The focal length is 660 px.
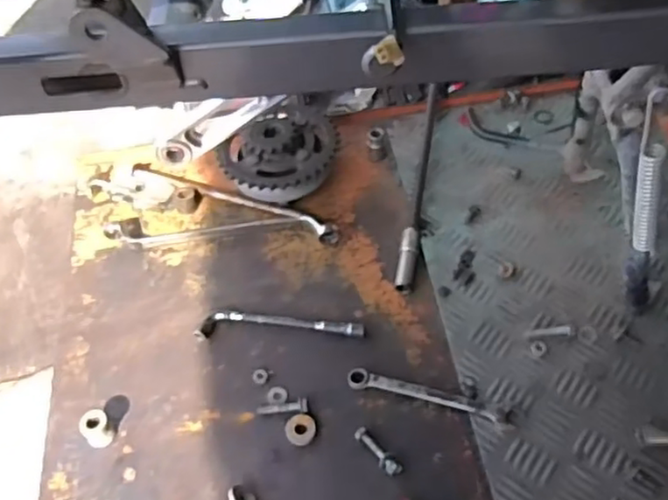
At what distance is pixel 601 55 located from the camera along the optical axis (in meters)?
0.990

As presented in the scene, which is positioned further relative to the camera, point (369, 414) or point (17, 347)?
point (17, 347)

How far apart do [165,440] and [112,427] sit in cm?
5.4

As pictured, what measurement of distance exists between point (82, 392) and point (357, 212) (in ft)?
1.139

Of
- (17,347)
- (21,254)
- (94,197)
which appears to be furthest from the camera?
(21,254)

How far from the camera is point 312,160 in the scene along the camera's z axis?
0.749 m

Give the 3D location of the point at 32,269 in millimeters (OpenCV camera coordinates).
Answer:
(-600, 39, 1324)

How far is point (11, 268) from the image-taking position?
1322 millimetres

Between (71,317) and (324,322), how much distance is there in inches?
10.55

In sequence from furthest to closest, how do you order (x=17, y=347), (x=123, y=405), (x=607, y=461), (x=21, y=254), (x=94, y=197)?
(x=21, y=254) → (x=17, y=347) → (x=94, y=197) → (x=123, y=405) → (x=607, y=461)

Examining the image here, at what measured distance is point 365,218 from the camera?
29.77 inches

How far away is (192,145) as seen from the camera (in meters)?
0.475

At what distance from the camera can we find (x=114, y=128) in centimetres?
149.1

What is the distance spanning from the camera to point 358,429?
1.943 feet

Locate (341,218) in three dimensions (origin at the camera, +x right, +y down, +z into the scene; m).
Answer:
(0.009, -0.036, 0.760)

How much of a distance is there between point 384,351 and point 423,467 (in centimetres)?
11.8

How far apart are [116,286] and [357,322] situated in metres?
0.272

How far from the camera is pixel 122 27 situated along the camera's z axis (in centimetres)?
33.9

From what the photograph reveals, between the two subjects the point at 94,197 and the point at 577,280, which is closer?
the point at 577,280

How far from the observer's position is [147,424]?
62.2 cm

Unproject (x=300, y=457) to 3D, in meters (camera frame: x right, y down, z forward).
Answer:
(-0.030, 0.186, 0.591)

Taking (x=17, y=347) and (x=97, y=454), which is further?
(x=17, y=347)

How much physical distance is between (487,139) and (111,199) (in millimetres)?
460
